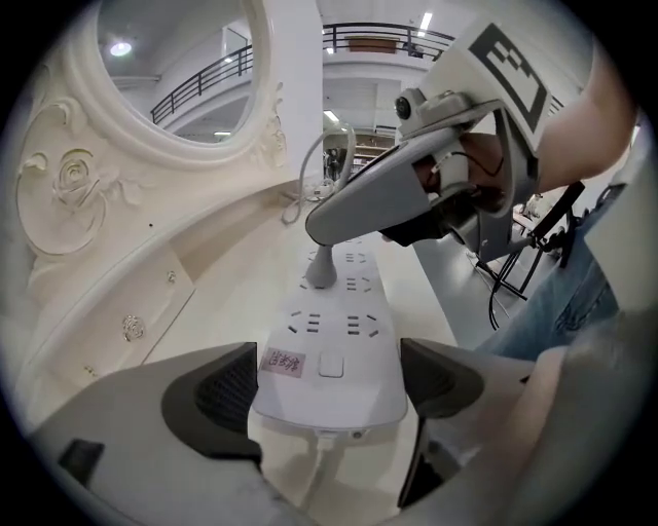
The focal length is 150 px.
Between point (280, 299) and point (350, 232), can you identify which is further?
point (280, 299)

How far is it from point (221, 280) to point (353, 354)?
18.7 cm

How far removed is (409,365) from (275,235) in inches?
11.14

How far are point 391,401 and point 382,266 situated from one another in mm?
166

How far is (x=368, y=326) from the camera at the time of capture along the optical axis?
10.4 centimetres

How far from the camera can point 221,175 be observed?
27.3cm

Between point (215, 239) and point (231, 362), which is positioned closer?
point (231, 362)

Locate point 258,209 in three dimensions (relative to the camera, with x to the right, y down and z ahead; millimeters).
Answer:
(-207, -157, 413)

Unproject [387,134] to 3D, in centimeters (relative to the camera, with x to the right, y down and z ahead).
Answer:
(179.5, -404.7, 385.5)

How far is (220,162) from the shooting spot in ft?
0.837

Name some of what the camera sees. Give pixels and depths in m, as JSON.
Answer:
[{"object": "grey plug", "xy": [322, 270], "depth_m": 0.123}, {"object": "white power strip", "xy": [331, 309], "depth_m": 0.112}]

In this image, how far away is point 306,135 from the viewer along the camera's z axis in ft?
2.195

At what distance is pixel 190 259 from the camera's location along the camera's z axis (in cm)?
21.8

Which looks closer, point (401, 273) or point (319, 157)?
point (401, 273)

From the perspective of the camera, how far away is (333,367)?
0.086 m

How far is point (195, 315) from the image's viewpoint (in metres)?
0.135

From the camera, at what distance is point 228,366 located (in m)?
0.058

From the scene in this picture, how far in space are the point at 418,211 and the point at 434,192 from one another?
0.57 inches
